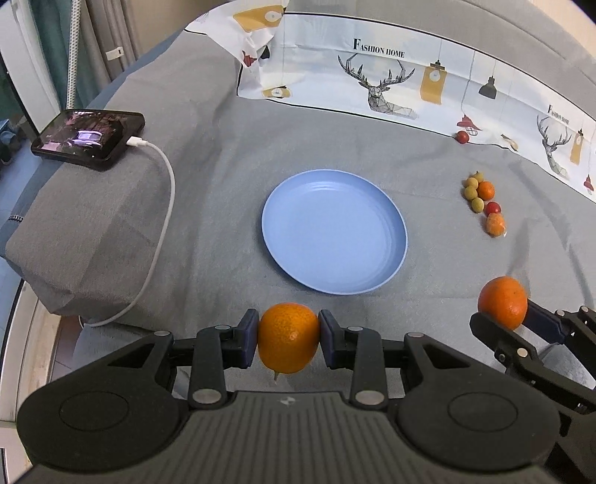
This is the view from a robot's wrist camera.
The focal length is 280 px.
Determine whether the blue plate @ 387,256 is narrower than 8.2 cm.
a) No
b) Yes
a
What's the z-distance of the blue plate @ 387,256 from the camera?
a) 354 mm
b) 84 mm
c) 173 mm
a
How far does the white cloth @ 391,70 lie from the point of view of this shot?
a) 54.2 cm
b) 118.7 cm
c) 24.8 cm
a
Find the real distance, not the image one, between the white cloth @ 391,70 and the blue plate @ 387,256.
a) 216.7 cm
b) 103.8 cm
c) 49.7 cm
c
